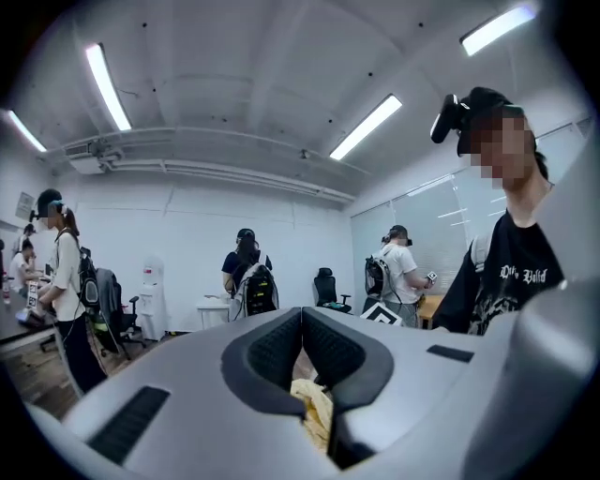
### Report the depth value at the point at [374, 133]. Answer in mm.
I'd estimate 2199 millimetres.

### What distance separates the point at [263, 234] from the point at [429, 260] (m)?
Roughly 2.804 metres.

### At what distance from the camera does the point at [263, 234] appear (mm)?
Depth: 2625 millimetres.

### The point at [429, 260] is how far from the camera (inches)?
About 64.8 inches from the camera.

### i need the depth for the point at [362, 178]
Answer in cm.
It's 295.1 centimetres away.

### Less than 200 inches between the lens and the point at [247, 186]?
yes

